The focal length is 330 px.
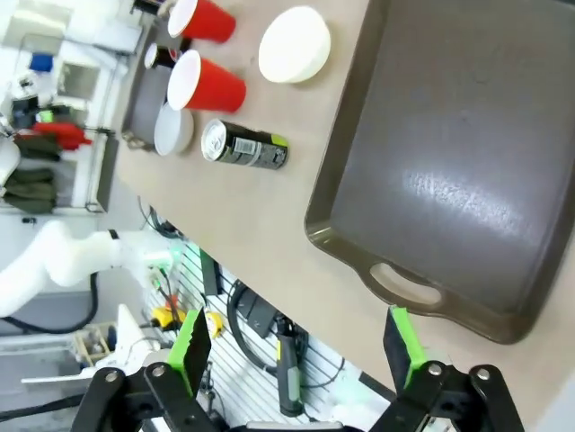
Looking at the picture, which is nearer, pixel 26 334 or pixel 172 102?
pixel 172 102

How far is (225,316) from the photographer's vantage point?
0.804m

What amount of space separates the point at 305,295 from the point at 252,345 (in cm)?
37.0

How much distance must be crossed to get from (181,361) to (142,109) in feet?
2.915

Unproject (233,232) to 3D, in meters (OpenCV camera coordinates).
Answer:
(-0.099, 0.016, 0.545)

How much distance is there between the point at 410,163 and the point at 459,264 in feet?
0.392

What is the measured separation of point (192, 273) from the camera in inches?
35.89

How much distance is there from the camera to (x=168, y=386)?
0.275ft

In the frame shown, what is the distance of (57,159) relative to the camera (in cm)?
349.8

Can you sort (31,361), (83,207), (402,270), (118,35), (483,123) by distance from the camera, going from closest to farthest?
(483,123) < (402,270) < (31,361) < (118,35) < (83,207)

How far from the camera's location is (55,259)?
0.709 meters

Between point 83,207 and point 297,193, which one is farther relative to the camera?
point 83,207

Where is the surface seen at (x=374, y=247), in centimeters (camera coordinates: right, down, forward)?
(9.5, 2.9, 36.7)

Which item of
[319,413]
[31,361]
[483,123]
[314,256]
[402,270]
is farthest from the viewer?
[31,361]

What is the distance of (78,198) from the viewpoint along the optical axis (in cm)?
389.5

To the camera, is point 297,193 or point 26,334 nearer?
point 297,193

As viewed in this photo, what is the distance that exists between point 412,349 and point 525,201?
0.245 meters

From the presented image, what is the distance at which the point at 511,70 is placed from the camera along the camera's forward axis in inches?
9.91

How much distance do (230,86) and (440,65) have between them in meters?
0.331

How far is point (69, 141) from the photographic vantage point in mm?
3499

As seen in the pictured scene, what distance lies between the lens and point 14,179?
3099mm

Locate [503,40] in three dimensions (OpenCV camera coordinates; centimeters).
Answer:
(22.2, -19.2, 25.3)

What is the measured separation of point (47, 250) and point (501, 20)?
104.0cm
